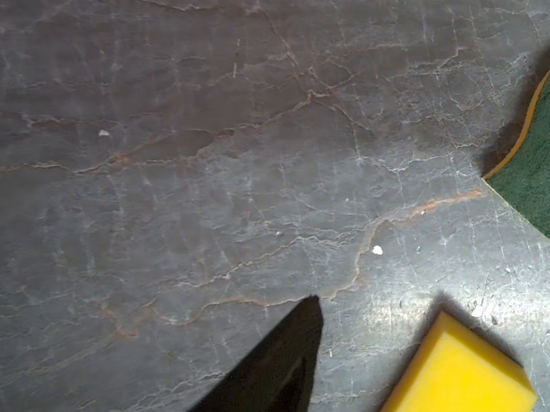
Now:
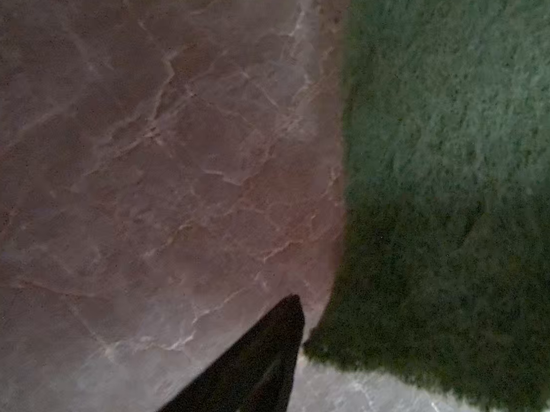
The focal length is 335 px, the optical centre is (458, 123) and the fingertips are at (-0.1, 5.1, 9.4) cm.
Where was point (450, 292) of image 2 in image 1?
out of view
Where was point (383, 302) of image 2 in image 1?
[526, 173]
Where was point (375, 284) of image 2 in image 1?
[527, 164]
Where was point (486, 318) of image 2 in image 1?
out of view
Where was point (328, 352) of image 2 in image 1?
[499, 183]
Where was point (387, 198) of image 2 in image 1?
[543, 135]
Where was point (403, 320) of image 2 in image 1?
[529, 184]
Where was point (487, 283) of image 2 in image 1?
out of view
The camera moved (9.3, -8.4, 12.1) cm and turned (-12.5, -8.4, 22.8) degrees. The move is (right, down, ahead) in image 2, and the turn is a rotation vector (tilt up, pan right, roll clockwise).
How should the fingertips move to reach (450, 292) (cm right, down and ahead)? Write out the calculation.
Same point in image 1: out of view, so can't triangulate
Depth ≈ 8.5 cm
Right of the camera ≈ -0.2 cm
Down from the camera ≈ 4.0 cm
Offset = (right, down, depth) - fingertips = (-0.2, 4.0, 8.5) - (-0.1, 5.1, 9.4) = (-0.1, -1.1, -0.9) cm
Is that point where the fingertips would close? maybe
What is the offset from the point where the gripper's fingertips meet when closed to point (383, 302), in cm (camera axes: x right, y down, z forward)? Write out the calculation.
Same point in image 1: (526, 173)
Lens distortion: small
Corrected for the turn = (526, 173) rotated by (12.5, 8.4, -22.8) degrees = (578, 60)
Parallax in y = 60 - 302 = -242 px
Pixels from centre = 60 - 123 = -63 px
Depth = (focal length * move down - pixels from centre * move ahead) / parallax = (335 * (-8.4) - (-63) * 12.1) / (-242) = (-2814 - (-762.3)) / (-242) = -2051.7 / (-242) = 8.5 cm
Right of the camera ≈ -1.9 cm
Down from the camera ≈ 4.2 cm
Offset = (right, down, depth) - fingertips = (-1.9, 4.2, 8.5) - (-0.1, 5.1, 9.4) = (-1.8, -0.9, -0.9) cm
Is that point where the fingertips would close? maybe
